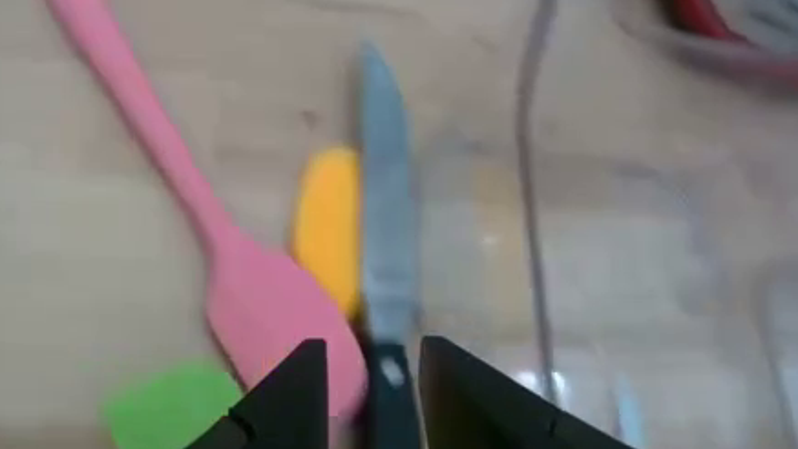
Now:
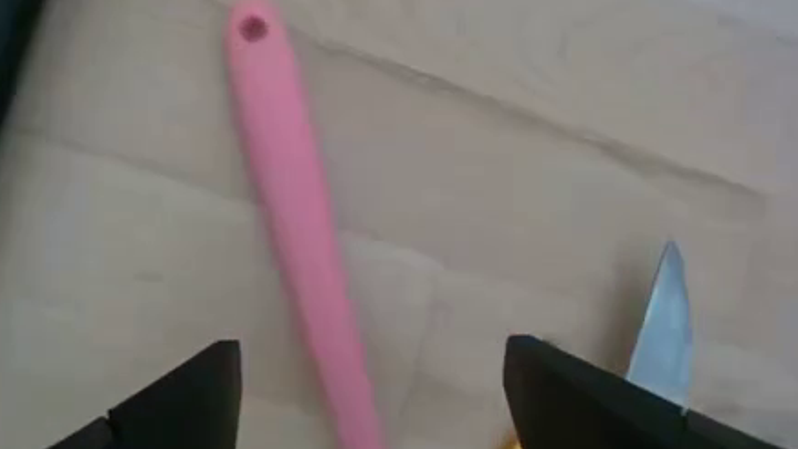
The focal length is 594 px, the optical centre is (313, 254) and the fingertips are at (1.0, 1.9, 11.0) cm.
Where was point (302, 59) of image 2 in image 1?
out of view
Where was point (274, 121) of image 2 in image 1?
[80, 4]
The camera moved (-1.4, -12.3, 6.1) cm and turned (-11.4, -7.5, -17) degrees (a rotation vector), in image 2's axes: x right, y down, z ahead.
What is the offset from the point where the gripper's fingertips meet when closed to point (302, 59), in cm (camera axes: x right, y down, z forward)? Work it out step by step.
Match in image 1: out of view, so can't triangulate
Depth by eye ≈ 15.5 cm
Right of the camera = (x − centre x) × depth / focal length = (302 − 313) × 15.5 / 594 = -0.3 cm
Down from the camera = (y − centre y) × depth / focal length = (59 − 254) × 15.5 / 594 = -5.1 cm
From the fingertips = (right, down, depth) − fingertips = (-0.3, -5.1, 15.5) − (1.0, 1.9, 11.0) = (-1.3, -7.0, 4.5) cm
Would the fingertips close on that exact spot? no
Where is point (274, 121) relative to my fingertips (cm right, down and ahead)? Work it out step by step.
Match in image 1: (80, 4)
Lens distortion: small
With the camera's turn undone = (80, 4) rotated by (11.4, 7.5, 17) degrees = (249, -190)
Shift in y = -190 − 121 = -311 px
Pixels from centre = -190 − 254 = -444 px
Depth = (focal length × move down − pixels from centre × move ahead) / shift = (594 × (-12.3) − (-444) × 6.1) / (-311) = (-7306.2 − (-2708.4)) / (-311) = -4597.8 / (-311) = 14.8 cm
Right of the camera = (x − centre x) × depth / focal length = (274 − 313) × 14.8 / 594 = -1.0 cm
Down from the camera = (y − centre y) × depth / focal length = (121 − 254) × 14.8 / 594 = -3.3 cm
From the fingertips = (right, down, depth) − fingertips = (-1.0, -3.3, 14.8) − (1.0, 1.9, 11.0) = (-2.0, -5.2, 3.8) cm
Would the fingertips close on that exact spot? no
